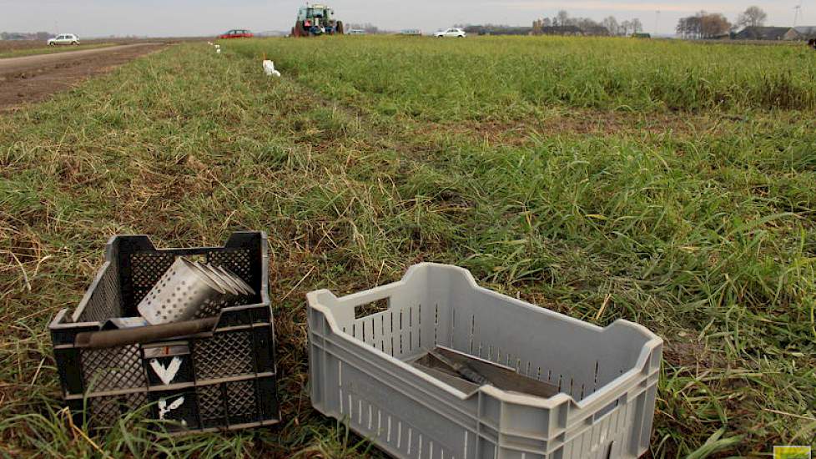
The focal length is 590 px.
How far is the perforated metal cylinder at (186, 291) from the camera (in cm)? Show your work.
Opposite edges: (145, 321), (204, 270)
True size ≈ 23.3 cm
Size in pixels = √((204 − 145)² + (321 − 270)²) = 78 px
Depth = focal length × true size / size in pixels = 590 × 23.3 / 78 = 176.2 cm
